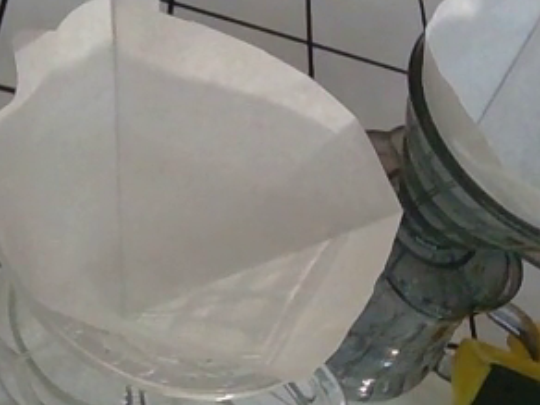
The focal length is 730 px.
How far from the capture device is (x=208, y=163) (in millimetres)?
216

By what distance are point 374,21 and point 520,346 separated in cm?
27.3

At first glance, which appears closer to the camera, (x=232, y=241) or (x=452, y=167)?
(x=232, y=241)

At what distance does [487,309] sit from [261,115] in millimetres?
163

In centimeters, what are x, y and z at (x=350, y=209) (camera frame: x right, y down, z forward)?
(2.2, 0.2, 20.7)

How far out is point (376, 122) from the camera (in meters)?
0.489

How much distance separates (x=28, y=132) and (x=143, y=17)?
44 millimetres

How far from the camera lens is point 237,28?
0.477m

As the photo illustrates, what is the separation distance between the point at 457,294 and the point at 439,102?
100mm

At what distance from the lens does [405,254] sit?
0.308 metres

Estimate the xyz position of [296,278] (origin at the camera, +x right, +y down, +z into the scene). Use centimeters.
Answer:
(0.7, 2.1, 20.6)

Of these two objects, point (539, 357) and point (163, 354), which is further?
point (539, 357)

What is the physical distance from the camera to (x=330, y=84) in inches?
19.22

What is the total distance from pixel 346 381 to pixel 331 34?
251 millimetres

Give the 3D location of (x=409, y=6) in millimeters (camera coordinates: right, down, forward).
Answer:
(107, -152, 567)

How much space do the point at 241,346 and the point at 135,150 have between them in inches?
2.64

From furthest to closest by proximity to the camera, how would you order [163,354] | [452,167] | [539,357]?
[539,357] > [452,167] > [163,354]

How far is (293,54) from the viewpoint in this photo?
1.599 ft

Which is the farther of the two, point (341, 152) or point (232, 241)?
point (232, 241)

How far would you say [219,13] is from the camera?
1.565 ft

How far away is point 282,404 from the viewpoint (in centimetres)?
36.5

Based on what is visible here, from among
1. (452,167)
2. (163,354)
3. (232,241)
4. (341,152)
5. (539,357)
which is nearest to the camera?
(163,354)

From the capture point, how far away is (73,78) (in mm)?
193
